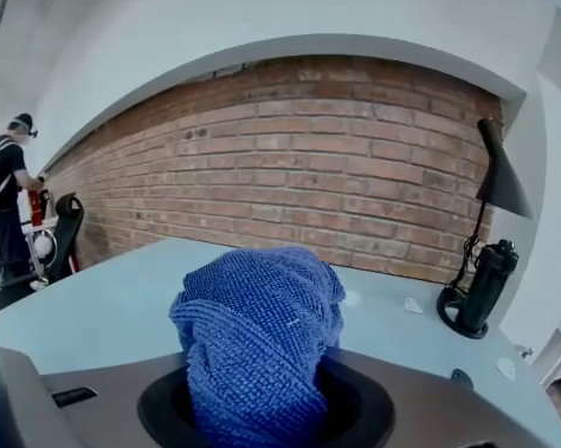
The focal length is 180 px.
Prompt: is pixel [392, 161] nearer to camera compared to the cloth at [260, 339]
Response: No.

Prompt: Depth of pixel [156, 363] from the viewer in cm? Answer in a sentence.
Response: The depth is 5.5 centimeters.

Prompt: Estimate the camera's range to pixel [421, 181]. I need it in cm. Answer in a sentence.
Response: The camera is 46.7 centimeters from pixel [421, 181].

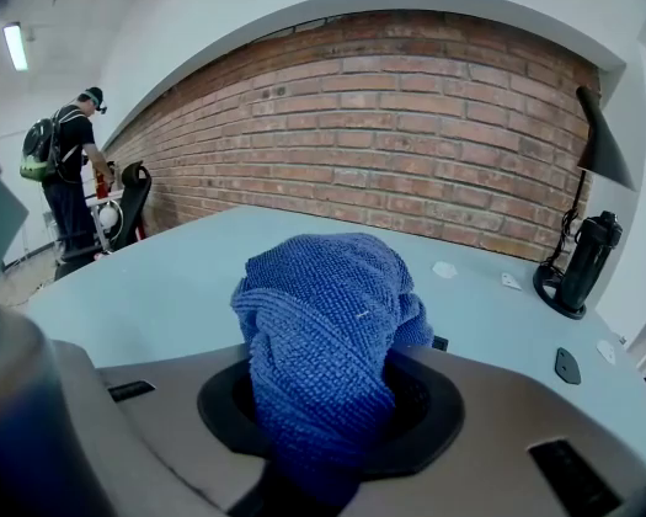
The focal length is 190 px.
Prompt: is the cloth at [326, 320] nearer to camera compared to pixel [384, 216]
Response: Yes.

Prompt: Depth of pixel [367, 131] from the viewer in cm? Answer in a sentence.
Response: The depth is 45.9 centimeters.

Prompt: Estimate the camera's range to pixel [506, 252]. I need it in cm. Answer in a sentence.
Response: The camera is 42.0 centimeters from pixel [506, 252].

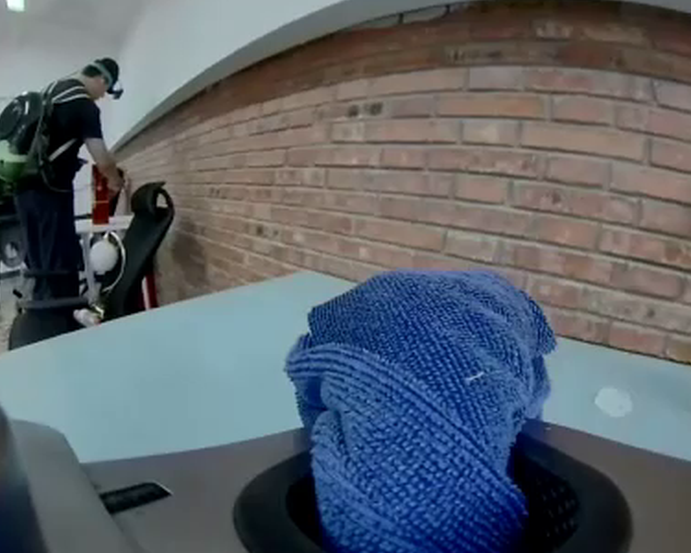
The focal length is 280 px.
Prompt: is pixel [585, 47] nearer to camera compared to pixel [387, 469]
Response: No.

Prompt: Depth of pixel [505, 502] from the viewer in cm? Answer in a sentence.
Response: The depth is 5.4 centimeters.

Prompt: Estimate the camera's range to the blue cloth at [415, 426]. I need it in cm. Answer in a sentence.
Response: The camera is 6.6 centimeters from the blue cloth at [415, 426].

